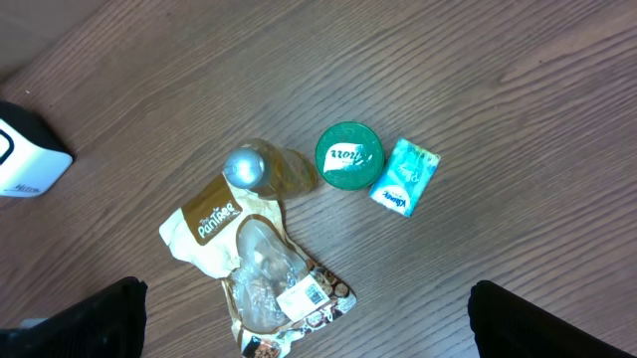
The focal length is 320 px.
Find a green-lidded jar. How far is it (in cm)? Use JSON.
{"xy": [350, 154], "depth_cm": 29.9}
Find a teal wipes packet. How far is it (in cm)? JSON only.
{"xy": [399, 187], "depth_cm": 35.1}
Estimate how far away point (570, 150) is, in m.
0.345
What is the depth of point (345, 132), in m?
0.301
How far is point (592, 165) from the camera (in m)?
0.341
